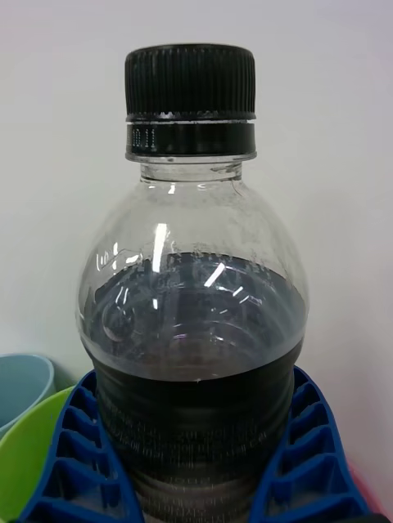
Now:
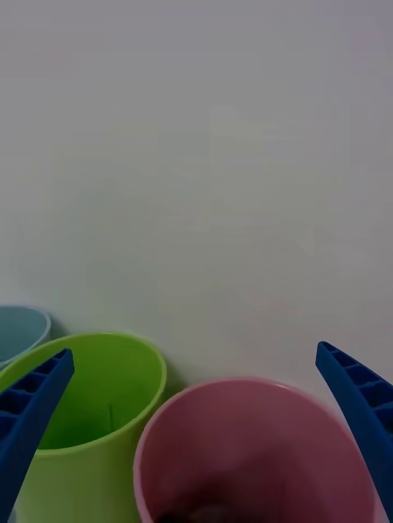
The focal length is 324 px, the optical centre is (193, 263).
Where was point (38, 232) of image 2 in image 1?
[38, 281]
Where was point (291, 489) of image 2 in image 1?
out of view
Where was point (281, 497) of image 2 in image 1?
out of view
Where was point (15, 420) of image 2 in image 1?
on the gripper
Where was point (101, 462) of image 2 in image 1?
out of view
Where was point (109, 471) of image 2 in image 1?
out of view
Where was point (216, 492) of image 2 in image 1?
out of view
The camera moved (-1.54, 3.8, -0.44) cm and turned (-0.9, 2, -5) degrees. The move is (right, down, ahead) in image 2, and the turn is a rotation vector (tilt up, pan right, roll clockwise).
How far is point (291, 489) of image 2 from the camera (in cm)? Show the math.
Same point in image 1: out of view, so can't triangulate
Depth by eye ~ 28.7 cm
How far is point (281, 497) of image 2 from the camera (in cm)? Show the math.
Same point in image 1: out of view, so can't triangulate
Depth by eye ~ 29.4 cm
